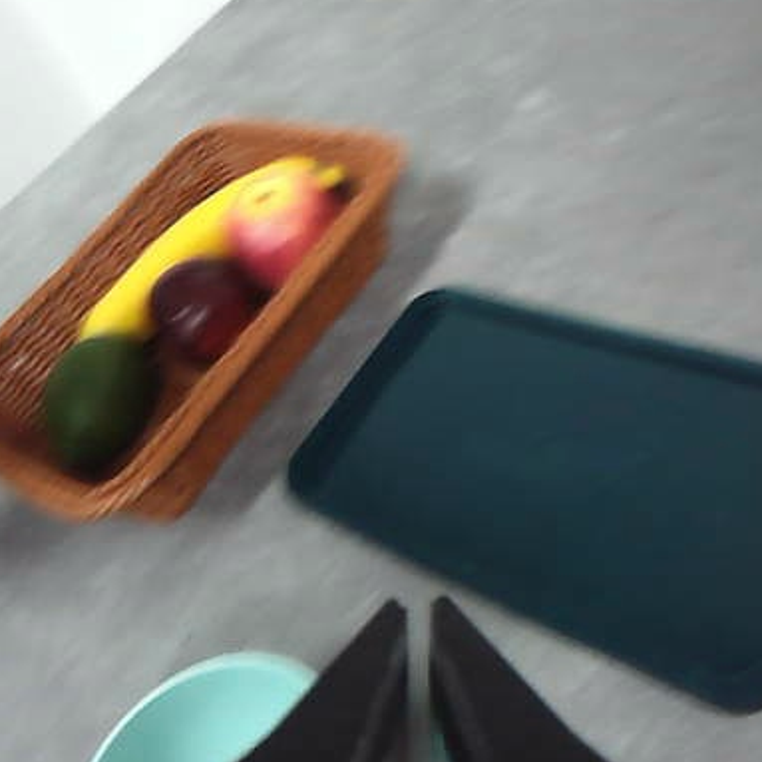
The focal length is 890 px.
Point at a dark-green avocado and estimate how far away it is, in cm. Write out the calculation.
Pixel: (96, 398)
Edges: (80, 475), (114, 336)
Apparent size = sqrt((114 - 80)^2 + (475 - 336)^2) = 143 px
Real size ≈ 8.4 cm
Distance from the camera = focal length * real size / apparent size = 890 * 8.4 / 143 = 52.3 cm
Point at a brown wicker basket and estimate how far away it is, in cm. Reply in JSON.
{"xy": [22, 365], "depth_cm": 56.9}
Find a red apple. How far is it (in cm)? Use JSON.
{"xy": [277, 231], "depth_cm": 51.8}
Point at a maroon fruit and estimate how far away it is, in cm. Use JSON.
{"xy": [201, 307], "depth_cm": 51.4}
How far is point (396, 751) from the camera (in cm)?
10.4
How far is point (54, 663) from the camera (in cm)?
46.6
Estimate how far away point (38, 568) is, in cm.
51.3
